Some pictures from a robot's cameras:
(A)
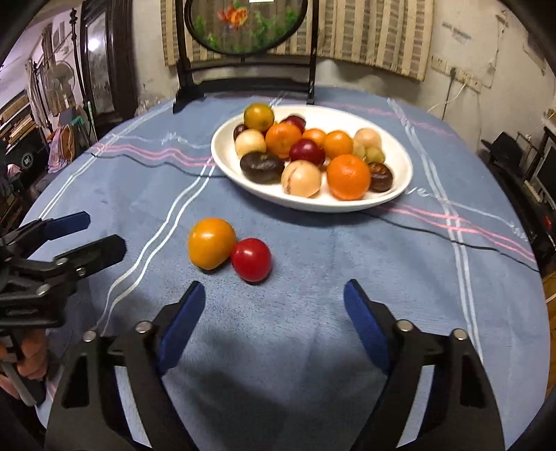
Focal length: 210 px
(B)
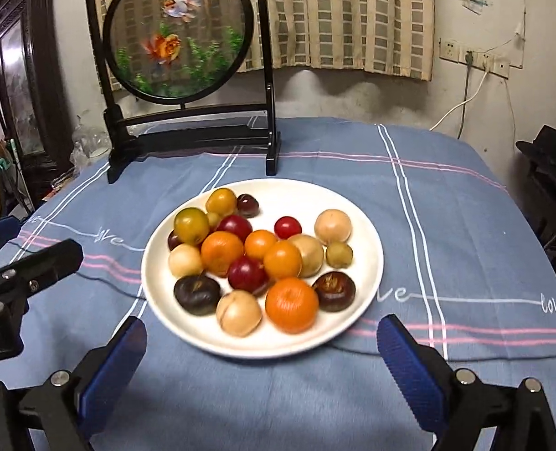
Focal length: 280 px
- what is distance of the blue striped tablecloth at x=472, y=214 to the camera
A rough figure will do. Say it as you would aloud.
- Thirty-four centimetres
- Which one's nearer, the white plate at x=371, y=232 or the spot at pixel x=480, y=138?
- The white plate at x=371, y=232
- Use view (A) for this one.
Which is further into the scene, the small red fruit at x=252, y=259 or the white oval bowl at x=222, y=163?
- The white oval bowl
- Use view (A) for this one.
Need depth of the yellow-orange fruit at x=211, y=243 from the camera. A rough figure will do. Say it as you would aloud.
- Fifteen centimetres
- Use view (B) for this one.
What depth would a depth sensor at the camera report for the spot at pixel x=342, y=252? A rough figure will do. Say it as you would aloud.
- Twenty-eight centimetres
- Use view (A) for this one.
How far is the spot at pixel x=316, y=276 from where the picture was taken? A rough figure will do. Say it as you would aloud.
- Sixteen centimetres
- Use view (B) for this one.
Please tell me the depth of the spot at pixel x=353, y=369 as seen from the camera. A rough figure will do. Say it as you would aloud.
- Twenty-one centimetres
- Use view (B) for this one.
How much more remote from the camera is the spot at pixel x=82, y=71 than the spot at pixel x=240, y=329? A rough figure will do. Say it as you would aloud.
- Eighty-five centimetres
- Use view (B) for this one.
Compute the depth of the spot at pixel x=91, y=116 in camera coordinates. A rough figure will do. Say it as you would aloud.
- One hundred twenty-four centimetres
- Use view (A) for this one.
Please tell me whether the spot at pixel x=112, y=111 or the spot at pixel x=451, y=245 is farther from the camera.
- The spot at pixel x=112, y=111
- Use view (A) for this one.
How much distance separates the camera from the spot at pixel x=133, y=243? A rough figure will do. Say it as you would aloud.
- Eighteen centimetres
